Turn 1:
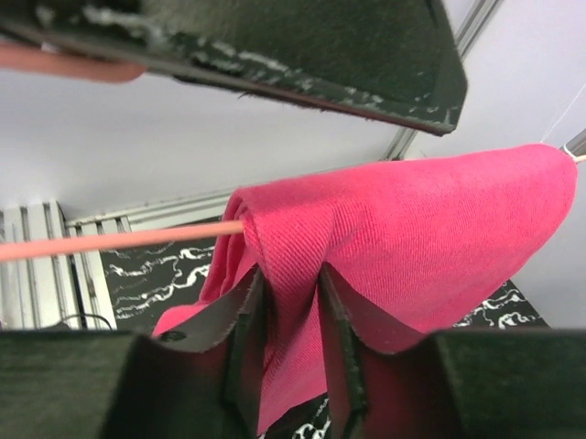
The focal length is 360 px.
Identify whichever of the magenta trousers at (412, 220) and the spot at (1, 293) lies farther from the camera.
spot at (1, 293)
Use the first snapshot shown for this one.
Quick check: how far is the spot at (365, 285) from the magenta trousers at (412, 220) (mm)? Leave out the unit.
34
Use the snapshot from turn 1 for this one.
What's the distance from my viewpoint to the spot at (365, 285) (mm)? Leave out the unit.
156
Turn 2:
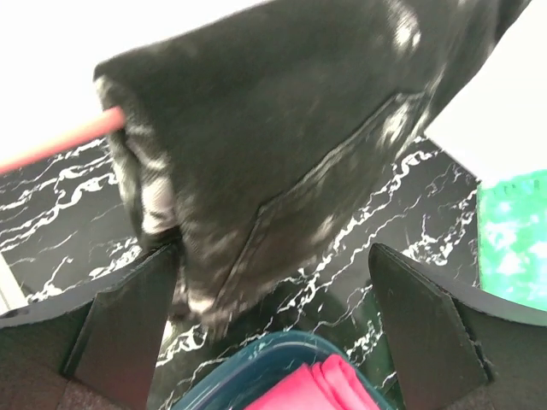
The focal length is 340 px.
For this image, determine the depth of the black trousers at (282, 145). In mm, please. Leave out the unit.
115
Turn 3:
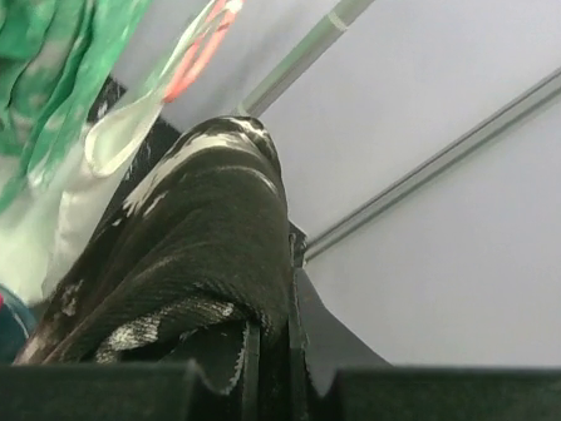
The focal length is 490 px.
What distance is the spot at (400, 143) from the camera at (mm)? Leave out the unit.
783
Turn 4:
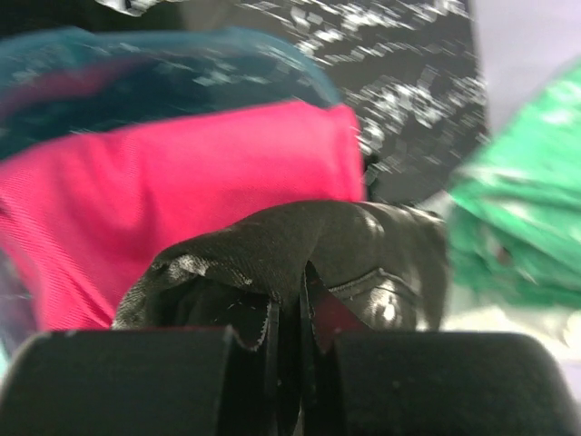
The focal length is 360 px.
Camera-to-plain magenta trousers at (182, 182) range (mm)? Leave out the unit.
226
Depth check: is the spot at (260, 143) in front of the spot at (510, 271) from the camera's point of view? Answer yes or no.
yes
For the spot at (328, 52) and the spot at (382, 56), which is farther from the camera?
spot at (382, 56)
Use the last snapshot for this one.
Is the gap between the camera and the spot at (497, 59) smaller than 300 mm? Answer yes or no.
no
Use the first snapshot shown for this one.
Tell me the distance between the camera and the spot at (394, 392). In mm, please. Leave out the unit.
47
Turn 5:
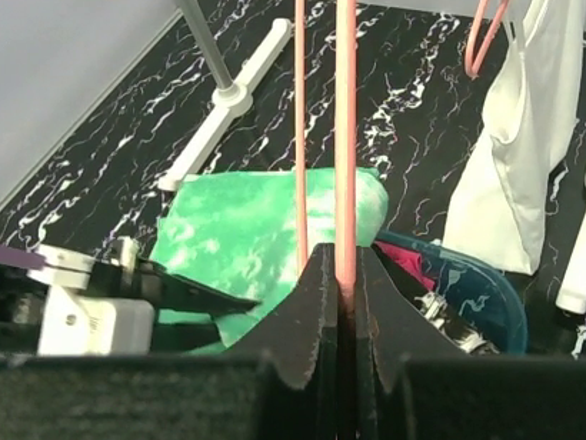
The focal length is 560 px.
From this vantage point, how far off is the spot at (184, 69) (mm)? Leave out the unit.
982
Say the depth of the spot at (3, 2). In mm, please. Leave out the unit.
892
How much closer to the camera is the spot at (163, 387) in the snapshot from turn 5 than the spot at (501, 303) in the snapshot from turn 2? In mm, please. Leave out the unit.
46
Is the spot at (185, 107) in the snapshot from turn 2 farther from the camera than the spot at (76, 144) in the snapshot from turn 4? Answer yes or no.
no
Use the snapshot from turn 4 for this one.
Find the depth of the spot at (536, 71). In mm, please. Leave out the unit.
546
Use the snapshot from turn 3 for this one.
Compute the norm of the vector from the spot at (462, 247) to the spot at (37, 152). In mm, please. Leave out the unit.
503
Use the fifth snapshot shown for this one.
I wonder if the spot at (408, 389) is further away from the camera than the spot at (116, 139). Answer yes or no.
no
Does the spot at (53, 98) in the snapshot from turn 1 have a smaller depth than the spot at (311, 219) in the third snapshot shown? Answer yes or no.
yes
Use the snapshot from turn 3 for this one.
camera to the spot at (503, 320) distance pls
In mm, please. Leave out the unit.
518
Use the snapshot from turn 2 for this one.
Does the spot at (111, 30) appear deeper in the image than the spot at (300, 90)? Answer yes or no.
yes
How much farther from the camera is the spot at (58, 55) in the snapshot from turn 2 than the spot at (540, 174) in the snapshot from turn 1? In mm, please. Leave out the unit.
316
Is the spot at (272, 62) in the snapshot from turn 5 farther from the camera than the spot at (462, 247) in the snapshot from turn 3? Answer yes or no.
yes
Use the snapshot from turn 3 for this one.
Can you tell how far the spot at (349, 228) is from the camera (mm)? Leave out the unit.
866
